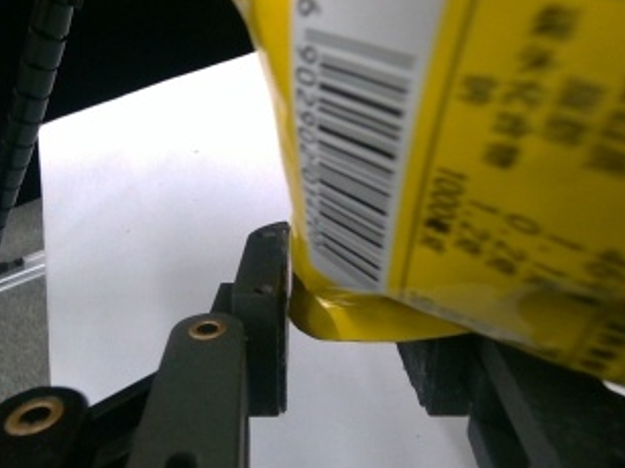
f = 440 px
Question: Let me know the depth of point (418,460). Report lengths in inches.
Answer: Around 6 in.

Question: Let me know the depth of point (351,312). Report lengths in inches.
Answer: Around 3 in.

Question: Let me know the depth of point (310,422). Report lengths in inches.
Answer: Around 7 in.

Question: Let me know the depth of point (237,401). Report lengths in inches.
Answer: Around 2 in.

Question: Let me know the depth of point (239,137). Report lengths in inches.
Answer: Around 11 in.

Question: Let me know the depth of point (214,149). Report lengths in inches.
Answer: Around 11 in.

